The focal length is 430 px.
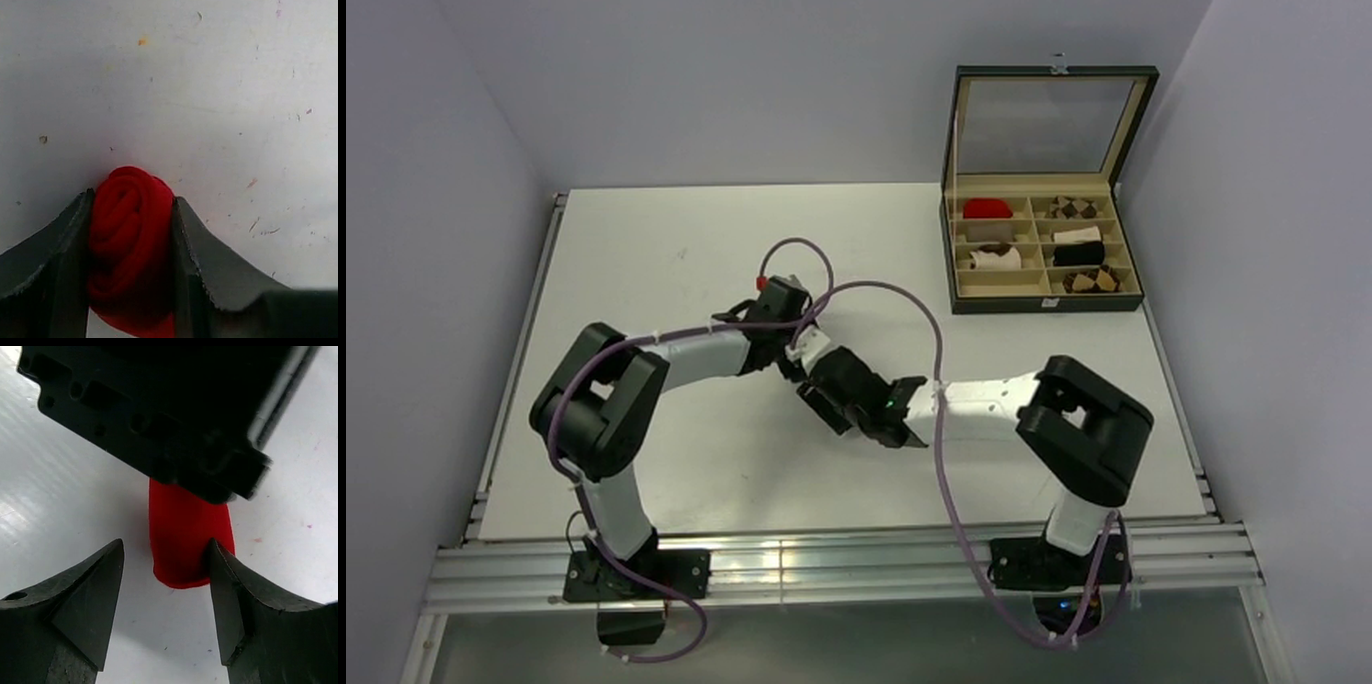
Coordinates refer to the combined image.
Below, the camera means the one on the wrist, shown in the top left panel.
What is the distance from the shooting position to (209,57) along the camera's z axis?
5.95 inches

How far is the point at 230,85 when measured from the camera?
16.3cm

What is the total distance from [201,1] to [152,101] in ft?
0.119

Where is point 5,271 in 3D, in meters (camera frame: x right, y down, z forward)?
(-0.031, 0.019, 0.081)

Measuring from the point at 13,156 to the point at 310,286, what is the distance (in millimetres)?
225

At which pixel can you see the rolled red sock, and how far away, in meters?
[132, 241], 0.132 meters

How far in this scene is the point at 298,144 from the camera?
205mm

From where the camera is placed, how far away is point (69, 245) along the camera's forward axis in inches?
4.07

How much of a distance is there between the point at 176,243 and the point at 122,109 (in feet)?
0.160

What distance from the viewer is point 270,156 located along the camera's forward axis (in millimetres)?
197

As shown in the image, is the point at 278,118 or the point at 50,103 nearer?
the point at 50,103

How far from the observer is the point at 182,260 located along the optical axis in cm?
10.4

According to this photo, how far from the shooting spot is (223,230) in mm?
205

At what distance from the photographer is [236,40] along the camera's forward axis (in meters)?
0.154

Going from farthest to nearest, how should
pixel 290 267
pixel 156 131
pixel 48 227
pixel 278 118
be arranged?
pixel 290 267
pixel 278 118
pixel 156 131
pixel 48 227

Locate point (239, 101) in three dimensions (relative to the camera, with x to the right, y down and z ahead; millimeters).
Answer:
(28, -27, 170)

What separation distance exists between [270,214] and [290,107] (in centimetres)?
5.9

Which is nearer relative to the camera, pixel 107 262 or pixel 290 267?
pixel 107 262
